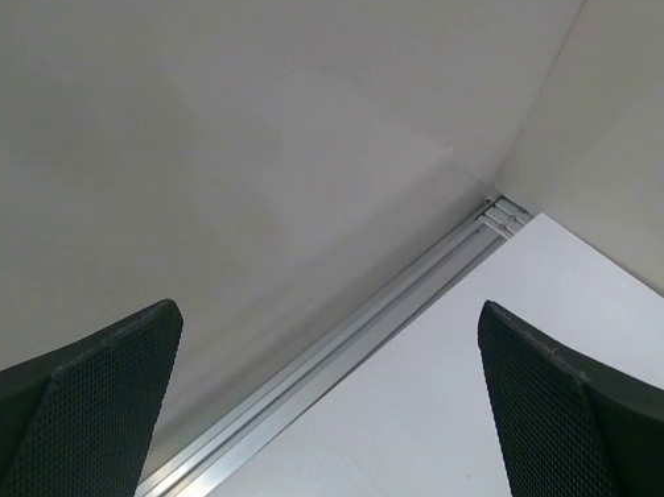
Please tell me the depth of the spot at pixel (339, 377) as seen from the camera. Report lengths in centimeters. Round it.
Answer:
It's roughly 55 centimeters from the lens.
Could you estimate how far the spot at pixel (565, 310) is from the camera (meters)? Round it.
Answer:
It's 0.64 meters away.
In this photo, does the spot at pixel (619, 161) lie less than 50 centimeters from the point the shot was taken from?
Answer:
no
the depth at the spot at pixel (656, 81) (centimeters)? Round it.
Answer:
The spot at pixel (656, 81) sits about 56 centimeters away.
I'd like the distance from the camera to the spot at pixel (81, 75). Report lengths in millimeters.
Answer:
I'd say 204 millimeters.
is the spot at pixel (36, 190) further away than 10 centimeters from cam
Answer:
yes
